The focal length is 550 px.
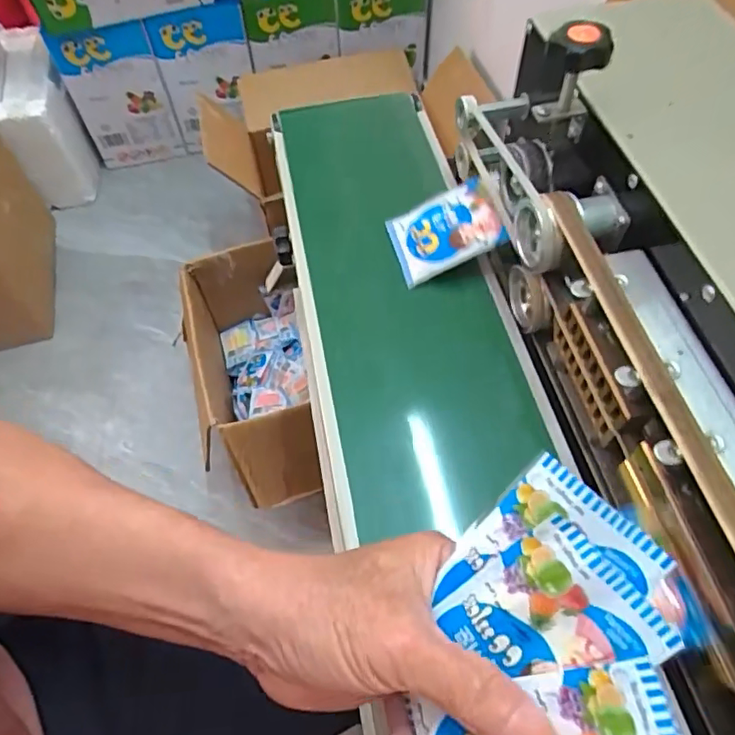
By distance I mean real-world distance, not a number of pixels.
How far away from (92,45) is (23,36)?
12.39 inches

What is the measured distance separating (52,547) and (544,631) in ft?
0.737

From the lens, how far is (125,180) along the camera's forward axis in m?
1.574

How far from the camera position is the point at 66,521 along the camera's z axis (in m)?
0.264

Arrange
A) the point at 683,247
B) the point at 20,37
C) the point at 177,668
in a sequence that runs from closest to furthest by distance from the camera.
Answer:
the point at 683,247, the point at 177,668, the point at 20,37

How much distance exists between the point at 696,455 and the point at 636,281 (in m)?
0.109

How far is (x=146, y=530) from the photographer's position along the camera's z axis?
0.839 ft

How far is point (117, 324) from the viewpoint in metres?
1.286

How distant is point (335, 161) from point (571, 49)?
328 millimetres

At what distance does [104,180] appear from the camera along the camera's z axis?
61.76 inches

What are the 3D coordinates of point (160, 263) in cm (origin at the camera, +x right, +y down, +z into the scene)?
(-53.7, -27.1, 143.9)

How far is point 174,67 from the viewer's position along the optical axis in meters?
1.390

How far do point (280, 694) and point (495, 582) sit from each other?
107 millimetres

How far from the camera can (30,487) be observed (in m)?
0.272

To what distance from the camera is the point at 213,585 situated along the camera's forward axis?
0.240 metres

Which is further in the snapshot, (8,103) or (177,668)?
(8,103)

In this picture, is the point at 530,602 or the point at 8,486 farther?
the point at 8,486

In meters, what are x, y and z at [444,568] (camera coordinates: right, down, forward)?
(0.033, 0.087, 0.239)

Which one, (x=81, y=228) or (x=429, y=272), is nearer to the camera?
(x=429, y=272)

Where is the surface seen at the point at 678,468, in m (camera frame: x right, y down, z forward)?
(0.156, 0.051, 0.278)

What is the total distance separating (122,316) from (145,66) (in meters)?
0.630

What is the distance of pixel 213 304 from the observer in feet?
3.551

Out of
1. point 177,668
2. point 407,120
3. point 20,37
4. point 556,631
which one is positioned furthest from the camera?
point 20,37
